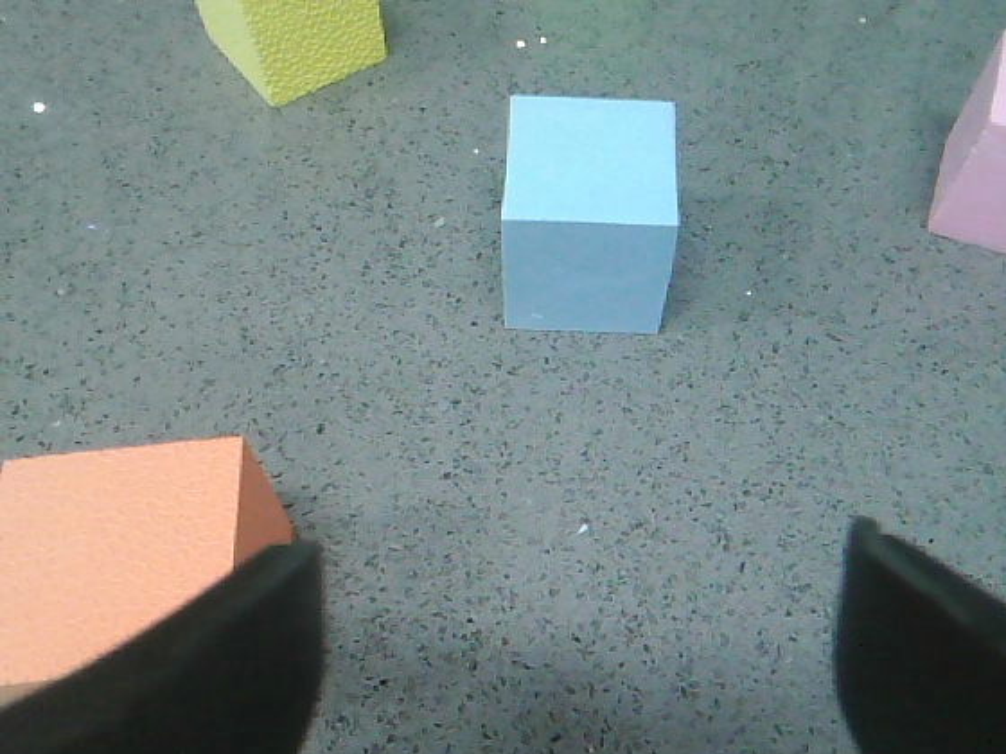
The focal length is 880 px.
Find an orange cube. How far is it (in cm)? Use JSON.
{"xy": [114, 534], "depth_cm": 22.1}
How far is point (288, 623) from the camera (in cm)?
9.6
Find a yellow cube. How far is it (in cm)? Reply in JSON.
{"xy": [293, 45], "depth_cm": 37.9}
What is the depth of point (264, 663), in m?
0.091
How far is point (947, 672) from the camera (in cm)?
8.6
